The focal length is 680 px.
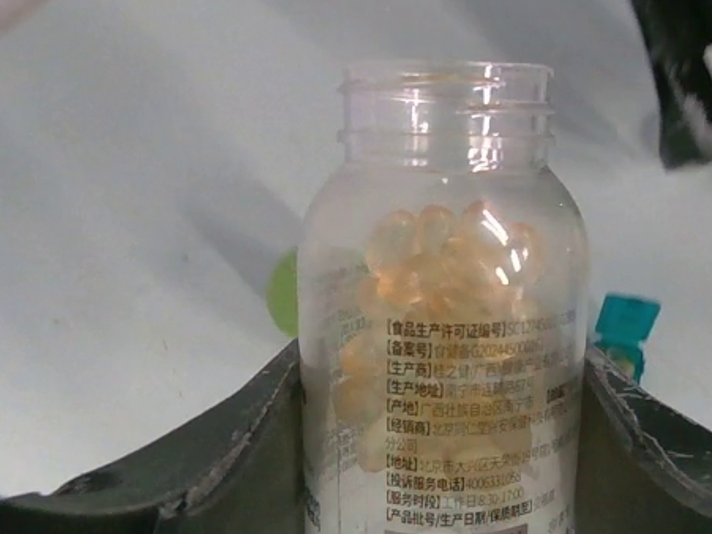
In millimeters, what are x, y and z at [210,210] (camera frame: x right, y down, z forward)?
(-92, -36, 459)

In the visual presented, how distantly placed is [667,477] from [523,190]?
0.05 metres

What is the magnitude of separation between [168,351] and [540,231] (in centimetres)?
36.2

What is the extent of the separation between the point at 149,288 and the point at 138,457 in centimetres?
37.0

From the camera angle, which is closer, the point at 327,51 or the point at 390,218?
the point at 390,218

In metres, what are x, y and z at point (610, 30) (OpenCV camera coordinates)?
(0.174, -0.162, 0.445)

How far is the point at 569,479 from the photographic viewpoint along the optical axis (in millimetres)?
111

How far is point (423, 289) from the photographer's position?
0.325 feet

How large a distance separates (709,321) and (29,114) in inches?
18.78

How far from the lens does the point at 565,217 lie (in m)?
0.11

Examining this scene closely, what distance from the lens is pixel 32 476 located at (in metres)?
0.42

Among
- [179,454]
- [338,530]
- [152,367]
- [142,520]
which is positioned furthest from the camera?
[152,367]

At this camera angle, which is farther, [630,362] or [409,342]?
[630,362]

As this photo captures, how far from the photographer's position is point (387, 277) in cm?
10.1

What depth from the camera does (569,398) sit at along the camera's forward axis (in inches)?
4.33

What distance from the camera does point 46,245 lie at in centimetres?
47.5

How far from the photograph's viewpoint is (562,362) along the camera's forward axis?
4.23 inches

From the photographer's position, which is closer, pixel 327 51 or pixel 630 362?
pixel 630 362

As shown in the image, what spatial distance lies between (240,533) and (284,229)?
360 millimetres

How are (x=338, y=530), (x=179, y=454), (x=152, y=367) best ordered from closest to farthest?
1. (x=179, y=454)
2. (x=338, y=530)
3. (x=152, y=367)

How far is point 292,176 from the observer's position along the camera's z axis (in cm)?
45.6

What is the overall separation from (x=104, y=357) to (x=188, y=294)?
0.06 m

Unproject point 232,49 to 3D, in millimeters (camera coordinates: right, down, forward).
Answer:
(-85, -155, 503)
